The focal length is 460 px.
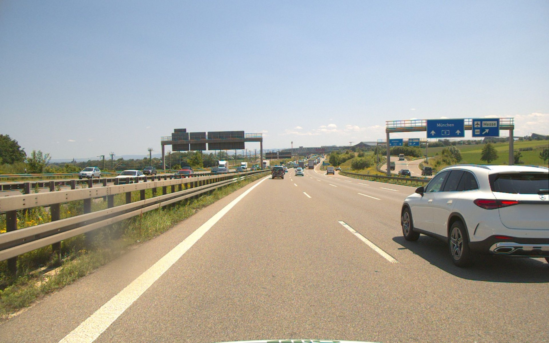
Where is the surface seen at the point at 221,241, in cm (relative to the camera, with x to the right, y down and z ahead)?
(-125, 151, 1006)

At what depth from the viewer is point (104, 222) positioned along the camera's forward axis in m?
8.76

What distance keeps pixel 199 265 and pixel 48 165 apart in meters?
61.2

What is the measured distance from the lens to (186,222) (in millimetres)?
13432

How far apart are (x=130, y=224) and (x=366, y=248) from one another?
5.48 metres

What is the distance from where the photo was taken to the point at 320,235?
36.4ft

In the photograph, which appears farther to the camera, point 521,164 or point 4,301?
point 521,164

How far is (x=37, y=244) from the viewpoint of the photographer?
6234 mm

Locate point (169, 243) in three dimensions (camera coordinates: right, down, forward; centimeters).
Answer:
(-230, 149, 967)

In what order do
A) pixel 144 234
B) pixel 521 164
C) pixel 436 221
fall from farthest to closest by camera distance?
pixel 144 234 → pixel 436 221 → pixel 521 164

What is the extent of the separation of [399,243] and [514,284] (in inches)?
155

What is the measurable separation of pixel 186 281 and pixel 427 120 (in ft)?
210

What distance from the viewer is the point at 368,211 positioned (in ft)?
58.9

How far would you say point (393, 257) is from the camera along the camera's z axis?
843cm

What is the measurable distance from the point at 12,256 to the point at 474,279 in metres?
6.20

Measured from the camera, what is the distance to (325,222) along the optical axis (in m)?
14.0

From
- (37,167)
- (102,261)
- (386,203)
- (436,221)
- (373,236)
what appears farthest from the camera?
(37,167)

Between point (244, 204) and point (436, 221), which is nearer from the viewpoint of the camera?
point (436, 221)

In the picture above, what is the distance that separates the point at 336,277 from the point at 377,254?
86.7 inches

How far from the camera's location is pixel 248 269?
7242 mm

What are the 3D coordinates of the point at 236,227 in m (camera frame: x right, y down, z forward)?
(-1.17, 1.52, 12.56)

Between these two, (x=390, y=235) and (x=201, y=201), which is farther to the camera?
(x=201, y=201)

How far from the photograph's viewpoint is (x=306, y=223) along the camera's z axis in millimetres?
13710
